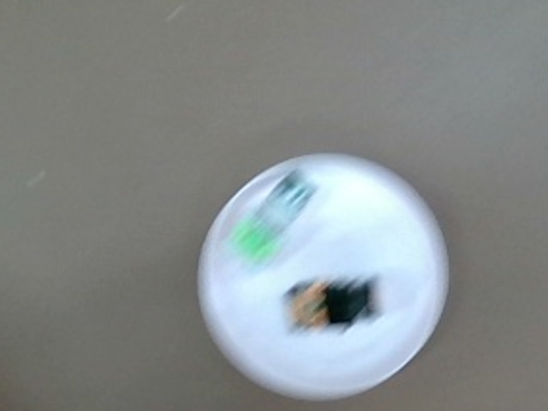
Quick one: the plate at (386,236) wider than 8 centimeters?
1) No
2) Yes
2
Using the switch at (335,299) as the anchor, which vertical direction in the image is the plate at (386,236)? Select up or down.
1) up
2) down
1
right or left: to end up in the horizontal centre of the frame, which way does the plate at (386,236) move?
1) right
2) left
2
